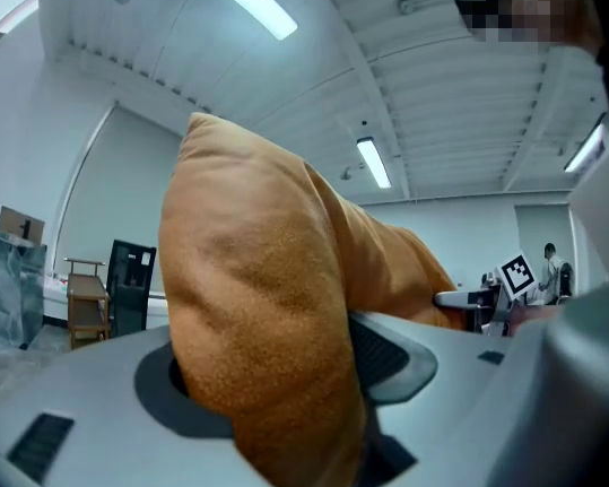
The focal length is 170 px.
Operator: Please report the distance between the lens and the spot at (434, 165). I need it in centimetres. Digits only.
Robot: 229.3
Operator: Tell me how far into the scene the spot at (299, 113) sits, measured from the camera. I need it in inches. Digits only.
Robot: 69.5
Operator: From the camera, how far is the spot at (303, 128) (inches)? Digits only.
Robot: 79.5
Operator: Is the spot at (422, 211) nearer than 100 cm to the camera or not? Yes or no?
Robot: no
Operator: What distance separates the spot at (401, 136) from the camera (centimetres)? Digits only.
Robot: 188.5
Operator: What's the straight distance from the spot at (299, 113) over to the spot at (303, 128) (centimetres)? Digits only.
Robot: 26.0
